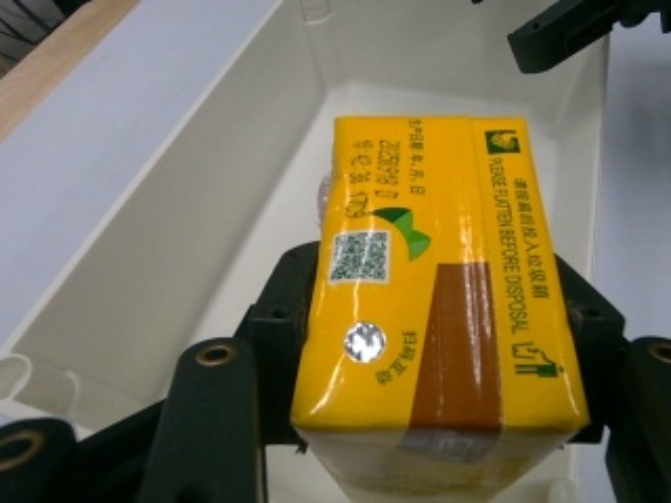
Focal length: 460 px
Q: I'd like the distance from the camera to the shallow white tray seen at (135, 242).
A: 20.9 cm
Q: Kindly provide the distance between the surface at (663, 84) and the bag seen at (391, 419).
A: No bag visible
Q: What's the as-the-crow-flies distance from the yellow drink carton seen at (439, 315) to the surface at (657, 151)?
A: 28.7 cm
